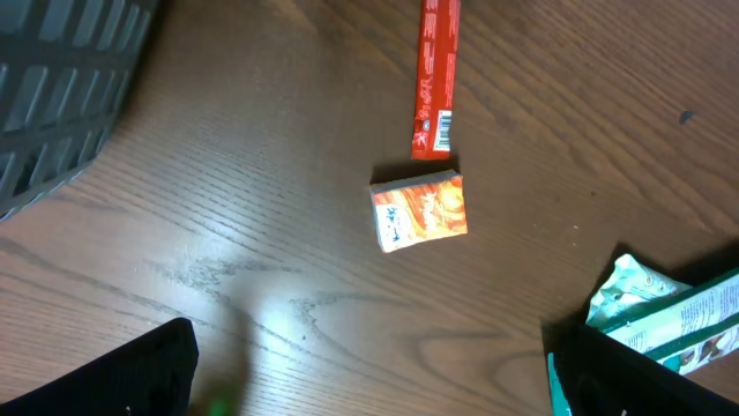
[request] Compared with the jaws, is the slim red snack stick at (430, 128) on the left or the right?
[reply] right
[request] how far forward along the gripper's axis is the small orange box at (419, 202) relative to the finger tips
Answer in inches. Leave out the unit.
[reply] 7.7
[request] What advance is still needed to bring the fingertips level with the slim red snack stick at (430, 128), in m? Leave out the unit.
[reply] 0.229
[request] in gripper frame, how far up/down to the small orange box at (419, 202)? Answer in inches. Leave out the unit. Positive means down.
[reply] 2.1
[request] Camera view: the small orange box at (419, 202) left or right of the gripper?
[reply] right
